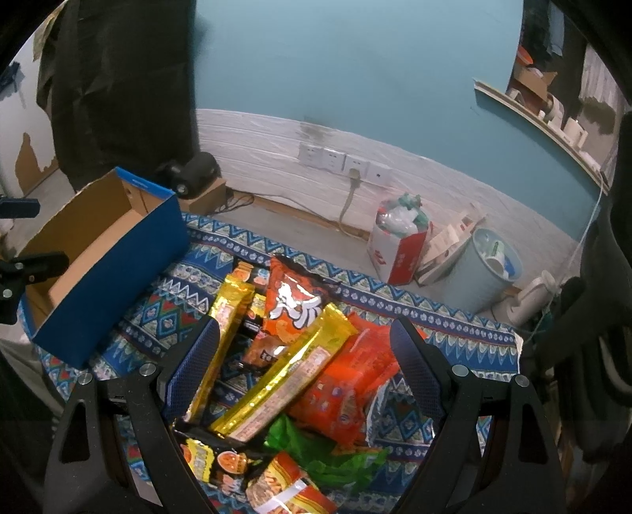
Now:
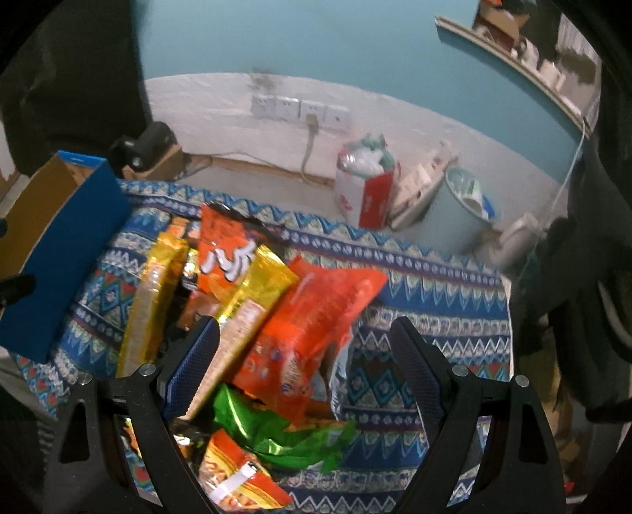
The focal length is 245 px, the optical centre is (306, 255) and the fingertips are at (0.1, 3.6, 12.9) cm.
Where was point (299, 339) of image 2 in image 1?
[358, 381]
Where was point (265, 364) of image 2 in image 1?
[326, 399]
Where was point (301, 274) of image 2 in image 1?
[359, 329]
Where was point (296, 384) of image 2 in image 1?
[352, 415]
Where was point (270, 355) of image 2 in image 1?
[331, 391]
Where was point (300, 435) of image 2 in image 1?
[342, 458]
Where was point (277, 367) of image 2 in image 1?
[337, 402]
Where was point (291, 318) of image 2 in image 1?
[351, 363]
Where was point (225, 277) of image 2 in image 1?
[293, 324]
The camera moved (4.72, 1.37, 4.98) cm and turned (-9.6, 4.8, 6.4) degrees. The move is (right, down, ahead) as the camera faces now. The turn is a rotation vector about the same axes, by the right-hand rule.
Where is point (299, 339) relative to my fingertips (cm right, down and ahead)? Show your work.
Match in image 1: (358, 381)
Lens distortion: too large to triangulate
Estimated depth: about 17.6 cm
Right of the camera: about -0.5 cm
Down from the camera: about 6.3 cm
From the fingertips = (right, down, depth) - fingertips = (-0.5, 6.3, 17.6) - (0.1, 3.6, 12.9) = (-0.6, 2.7, 4.7) cm
Between the fingers? no
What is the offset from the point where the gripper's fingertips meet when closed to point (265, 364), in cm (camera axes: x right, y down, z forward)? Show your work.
Match in image 1: (326, 399)
Lens distortion: too large to triangulate
Estimated depth: about 18.0 cm
Right of the camera: about -3.3 cm
Down from the camera: about 8.7 cm
From the fingertips = (right, down, depth) - fingertips = (-3.3, 8.7, 18.0) - (0.1, 3.6, 12.9) = (-3.4, 5.1, 5.1) cm
Between the fingers? no
